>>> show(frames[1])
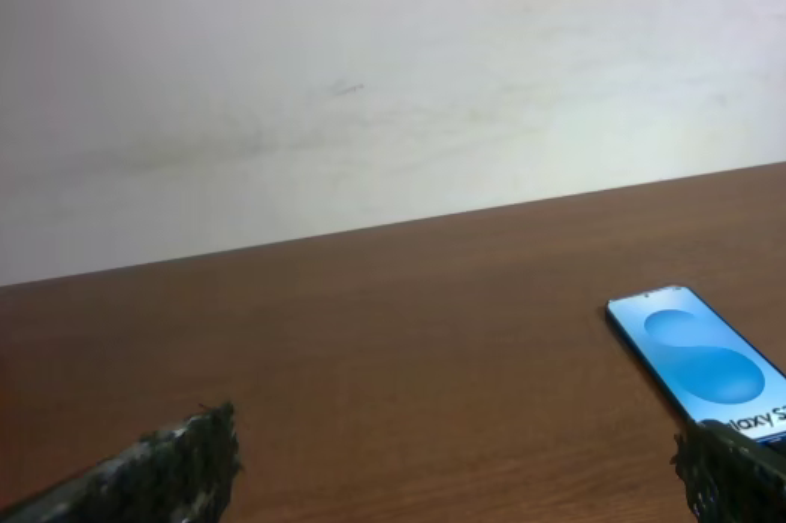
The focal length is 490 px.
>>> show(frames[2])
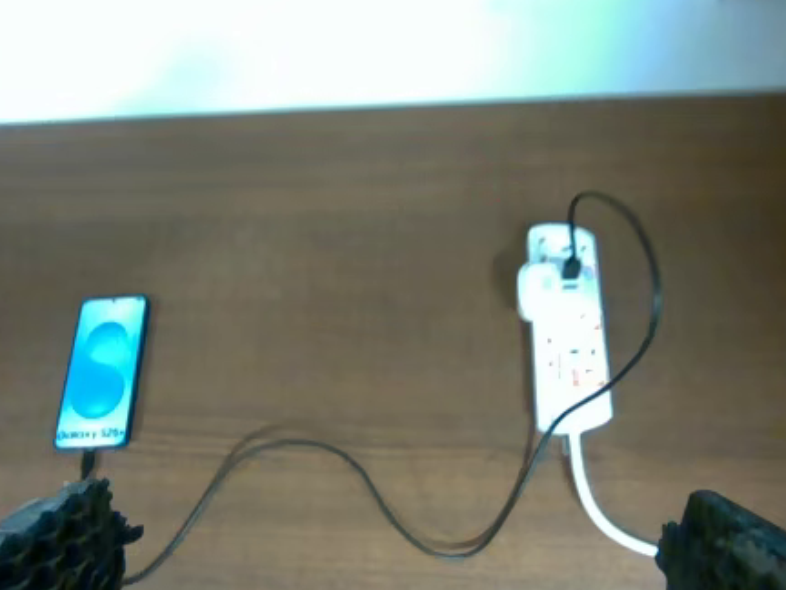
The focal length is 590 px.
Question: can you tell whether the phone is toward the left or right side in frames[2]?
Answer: left

